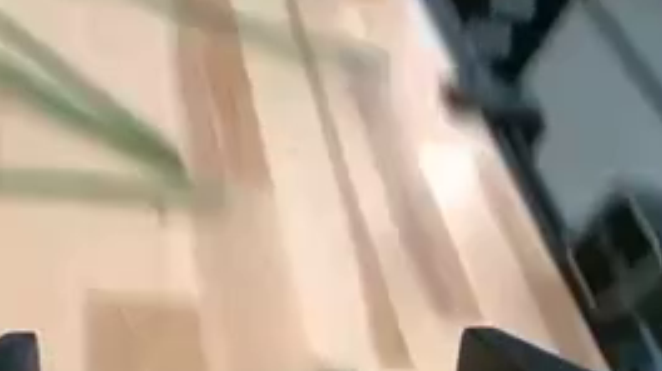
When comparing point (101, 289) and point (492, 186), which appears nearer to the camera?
point (101, 289)

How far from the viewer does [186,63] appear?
45.1 cm

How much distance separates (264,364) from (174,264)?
5.9cm

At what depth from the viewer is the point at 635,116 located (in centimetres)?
252.7

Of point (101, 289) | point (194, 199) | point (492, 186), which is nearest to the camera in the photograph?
point (101, 289)

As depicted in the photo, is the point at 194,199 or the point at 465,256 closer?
the point at 194,199

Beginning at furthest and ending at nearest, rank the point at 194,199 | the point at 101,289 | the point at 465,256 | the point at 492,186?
the point at 492,186
the point at 465,256
the point at 194,199
the point at 101,289

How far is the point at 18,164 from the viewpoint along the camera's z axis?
1.154 feet

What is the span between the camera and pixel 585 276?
41.0cm

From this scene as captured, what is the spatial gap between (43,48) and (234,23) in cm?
12.6

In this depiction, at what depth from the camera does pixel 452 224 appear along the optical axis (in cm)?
43.1

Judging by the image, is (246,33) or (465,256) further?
(246,33)

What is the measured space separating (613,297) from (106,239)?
9.05 inches

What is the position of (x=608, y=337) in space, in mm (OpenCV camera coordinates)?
(125, 71, 401)

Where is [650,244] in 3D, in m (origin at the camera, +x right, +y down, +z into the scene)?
(0.135, 0.026, 0.380)

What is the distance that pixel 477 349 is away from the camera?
4.19 inches

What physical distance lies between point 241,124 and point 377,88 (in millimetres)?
103

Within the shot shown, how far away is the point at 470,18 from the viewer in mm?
808

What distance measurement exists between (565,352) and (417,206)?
0.324 feet

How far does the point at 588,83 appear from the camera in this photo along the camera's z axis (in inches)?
101.26

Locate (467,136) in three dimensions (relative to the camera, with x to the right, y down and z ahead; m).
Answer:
(0.076, -0.028, 0.494)

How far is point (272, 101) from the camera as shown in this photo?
453mm

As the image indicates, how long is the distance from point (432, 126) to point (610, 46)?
2495mm
